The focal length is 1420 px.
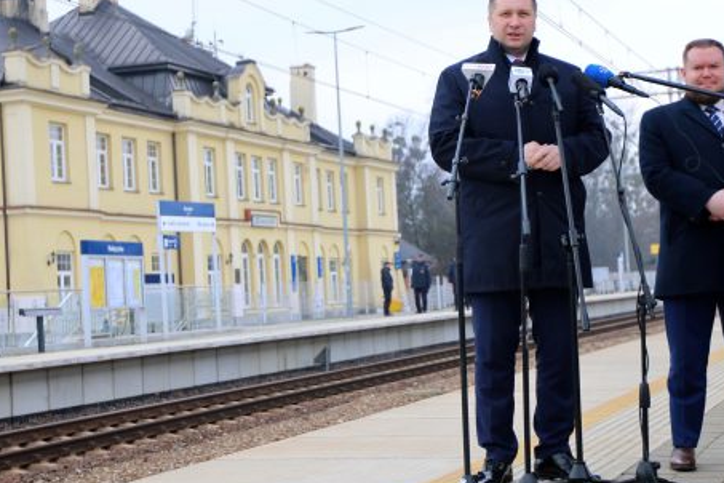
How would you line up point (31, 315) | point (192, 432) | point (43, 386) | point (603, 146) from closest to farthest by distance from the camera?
point (603, 146) < point (192, 432) < point (43, 386) < point (31, 315)

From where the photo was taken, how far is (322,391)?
18515mm

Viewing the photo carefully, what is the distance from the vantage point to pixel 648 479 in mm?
5922

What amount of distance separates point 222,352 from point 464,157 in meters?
18.0

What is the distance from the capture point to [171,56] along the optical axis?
5610 cm

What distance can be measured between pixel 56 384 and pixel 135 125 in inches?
1260

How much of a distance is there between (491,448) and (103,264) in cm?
2543

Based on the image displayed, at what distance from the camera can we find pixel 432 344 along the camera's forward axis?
113 feet

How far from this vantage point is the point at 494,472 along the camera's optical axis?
6.38 metres

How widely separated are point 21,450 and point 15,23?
136ft

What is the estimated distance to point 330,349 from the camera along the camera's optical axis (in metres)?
27.9

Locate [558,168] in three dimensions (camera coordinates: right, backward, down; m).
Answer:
(0.84, -6.11, -0.31)

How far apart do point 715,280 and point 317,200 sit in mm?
57793

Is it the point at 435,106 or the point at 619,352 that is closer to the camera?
the point at 435,106

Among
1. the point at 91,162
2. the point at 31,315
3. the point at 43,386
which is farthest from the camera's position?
the point at 91,162

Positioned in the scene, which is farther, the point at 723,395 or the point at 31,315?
the point at 31,315

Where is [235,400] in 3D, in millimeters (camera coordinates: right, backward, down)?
(-1621, -18210, 2041)

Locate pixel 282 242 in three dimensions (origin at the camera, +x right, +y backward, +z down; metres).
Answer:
(-3.42, -60.70, 0.03)

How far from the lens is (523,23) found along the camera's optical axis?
6.33 metres

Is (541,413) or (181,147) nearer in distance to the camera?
(541,413)

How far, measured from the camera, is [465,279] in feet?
20.6

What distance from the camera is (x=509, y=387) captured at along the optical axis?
250 inches

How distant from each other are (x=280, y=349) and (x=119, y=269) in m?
7.04
